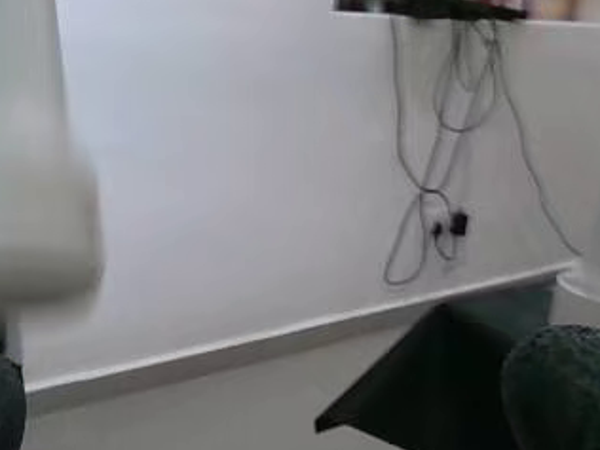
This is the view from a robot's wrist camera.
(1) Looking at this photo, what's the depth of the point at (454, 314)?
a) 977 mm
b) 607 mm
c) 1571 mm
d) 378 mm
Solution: b
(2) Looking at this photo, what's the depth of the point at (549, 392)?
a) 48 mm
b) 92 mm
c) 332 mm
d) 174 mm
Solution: b
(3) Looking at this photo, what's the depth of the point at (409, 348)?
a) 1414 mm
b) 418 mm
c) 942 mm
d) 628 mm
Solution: d
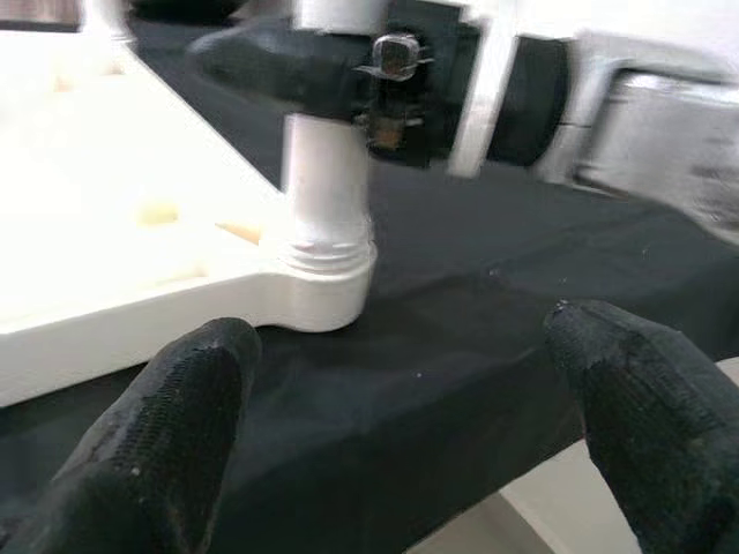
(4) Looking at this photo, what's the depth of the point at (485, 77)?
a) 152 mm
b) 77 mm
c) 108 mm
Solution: a
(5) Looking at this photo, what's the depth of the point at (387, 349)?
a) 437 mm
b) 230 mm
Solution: b
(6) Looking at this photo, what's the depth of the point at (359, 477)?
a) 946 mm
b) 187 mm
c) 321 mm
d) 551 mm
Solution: b
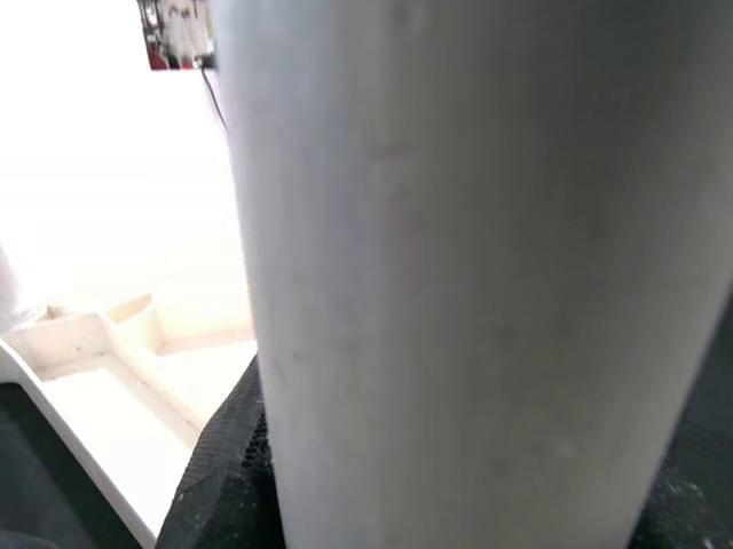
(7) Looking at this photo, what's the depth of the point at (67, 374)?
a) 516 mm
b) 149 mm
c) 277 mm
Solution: c
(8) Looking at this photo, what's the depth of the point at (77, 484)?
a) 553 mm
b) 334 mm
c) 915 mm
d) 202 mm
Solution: d
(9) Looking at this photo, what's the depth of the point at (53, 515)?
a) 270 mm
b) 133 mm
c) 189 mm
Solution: c
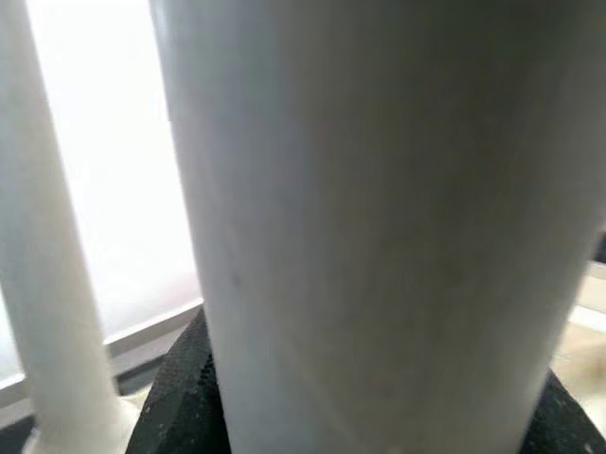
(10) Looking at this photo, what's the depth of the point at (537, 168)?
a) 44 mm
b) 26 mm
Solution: a
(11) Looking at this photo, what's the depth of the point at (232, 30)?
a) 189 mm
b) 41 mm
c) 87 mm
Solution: b
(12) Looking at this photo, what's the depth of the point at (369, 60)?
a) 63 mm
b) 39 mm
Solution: b
